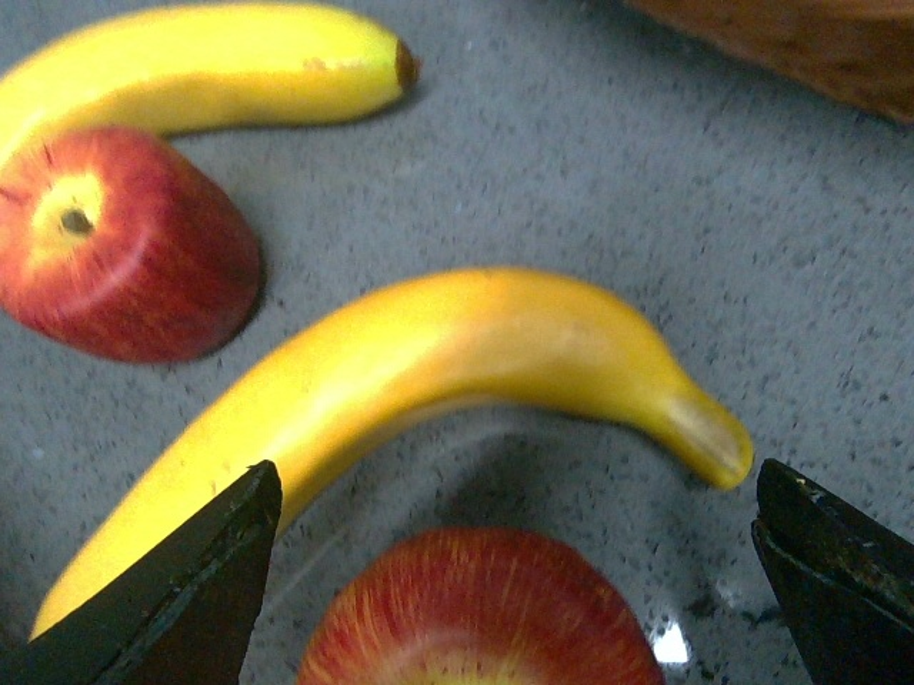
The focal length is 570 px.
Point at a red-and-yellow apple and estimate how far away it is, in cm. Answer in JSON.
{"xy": [132, 257], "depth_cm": 14.8}
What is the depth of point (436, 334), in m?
0.145
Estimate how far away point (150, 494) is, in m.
0.144
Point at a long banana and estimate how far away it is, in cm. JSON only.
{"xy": [433, 343], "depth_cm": 14.5}
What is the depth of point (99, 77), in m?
0.210
